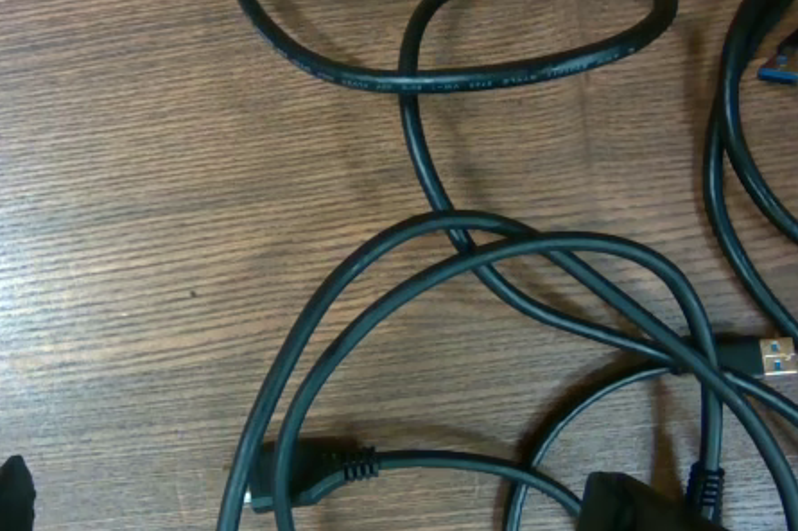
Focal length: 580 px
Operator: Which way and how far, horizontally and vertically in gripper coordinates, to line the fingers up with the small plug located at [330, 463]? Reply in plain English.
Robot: To center the small plug located at [330, 463] on the tool axis, the gripper moves 5 mm right and 66 mm down.
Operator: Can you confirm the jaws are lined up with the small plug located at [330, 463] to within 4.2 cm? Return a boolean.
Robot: false
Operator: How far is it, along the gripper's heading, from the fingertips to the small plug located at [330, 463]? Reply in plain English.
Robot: The approach depth from the fingertips to the small plug located at [330, 463] is about 82 mm.
